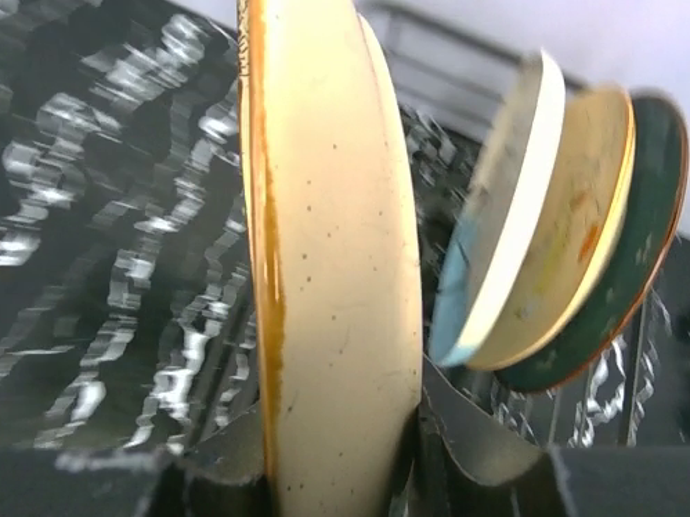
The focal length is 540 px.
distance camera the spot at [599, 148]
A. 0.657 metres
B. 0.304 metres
B

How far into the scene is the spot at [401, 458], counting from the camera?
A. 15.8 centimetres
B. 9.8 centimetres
B

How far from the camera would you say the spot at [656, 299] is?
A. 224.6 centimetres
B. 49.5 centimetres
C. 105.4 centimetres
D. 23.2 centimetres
B

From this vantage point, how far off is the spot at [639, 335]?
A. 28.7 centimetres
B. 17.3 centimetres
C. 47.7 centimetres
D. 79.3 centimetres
C

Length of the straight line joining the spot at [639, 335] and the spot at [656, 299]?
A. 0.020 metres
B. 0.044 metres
B

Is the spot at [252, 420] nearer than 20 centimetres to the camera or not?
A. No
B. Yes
B

